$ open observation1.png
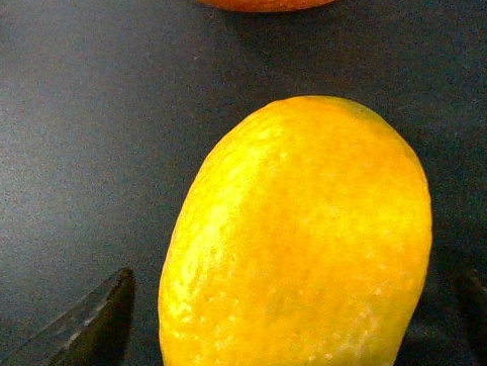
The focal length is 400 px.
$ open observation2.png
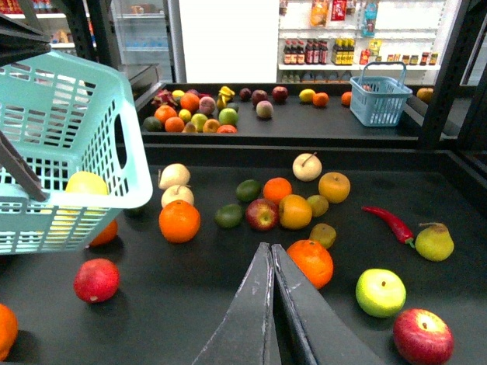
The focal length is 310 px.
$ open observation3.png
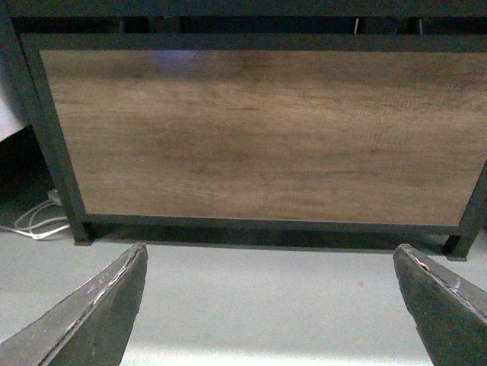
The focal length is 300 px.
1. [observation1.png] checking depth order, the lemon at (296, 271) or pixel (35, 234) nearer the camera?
the lemon at (296, 271)
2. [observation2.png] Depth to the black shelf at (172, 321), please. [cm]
55.0 centimetres
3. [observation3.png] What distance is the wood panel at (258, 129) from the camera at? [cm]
60.6 centimetres
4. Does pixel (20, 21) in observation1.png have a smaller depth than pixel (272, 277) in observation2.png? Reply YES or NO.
NO
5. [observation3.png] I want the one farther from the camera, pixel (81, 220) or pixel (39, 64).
pixel (81, 220)
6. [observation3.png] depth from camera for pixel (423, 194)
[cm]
67.0 centimetres
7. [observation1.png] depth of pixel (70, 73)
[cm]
14.3 centimetres
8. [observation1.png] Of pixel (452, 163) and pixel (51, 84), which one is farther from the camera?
pixel (51, 84)
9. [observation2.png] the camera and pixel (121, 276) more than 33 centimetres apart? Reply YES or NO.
YES
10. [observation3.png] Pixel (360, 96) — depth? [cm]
56.2 centimetres
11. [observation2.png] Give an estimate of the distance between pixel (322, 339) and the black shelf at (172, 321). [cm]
55.4 centimetres
